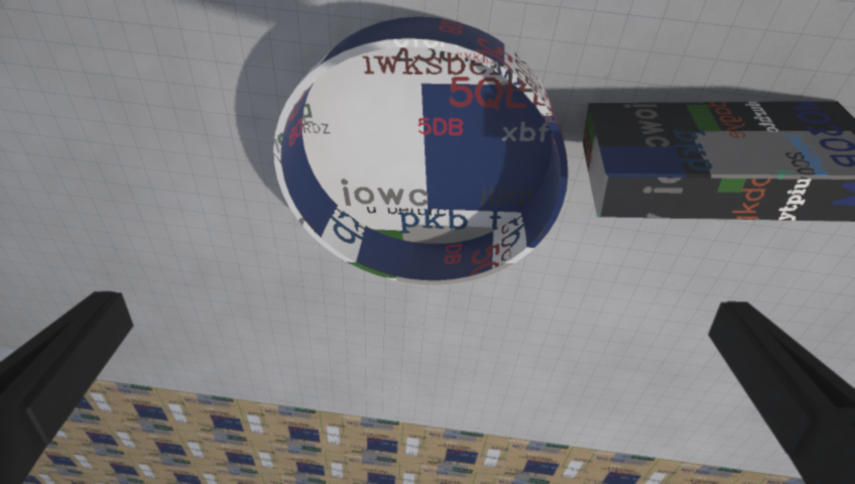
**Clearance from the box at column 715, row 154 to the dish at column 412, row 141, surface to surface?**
0.3 inches

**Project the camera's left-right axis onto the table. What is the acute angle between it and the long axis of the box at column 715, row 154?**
4°

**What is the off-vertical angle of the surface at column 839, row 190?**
90°

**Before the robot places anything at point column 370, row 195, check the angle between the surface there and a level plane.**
0°

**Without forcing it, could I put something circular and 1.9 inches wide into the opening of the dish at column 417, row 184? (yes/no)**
yes

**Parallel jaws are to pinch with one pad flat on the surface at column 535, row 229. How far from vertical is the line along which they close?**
87°

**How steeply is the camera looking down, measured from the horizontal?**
47°

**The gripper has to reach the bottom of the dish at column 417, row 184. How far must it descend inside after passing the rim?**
0.9 inches

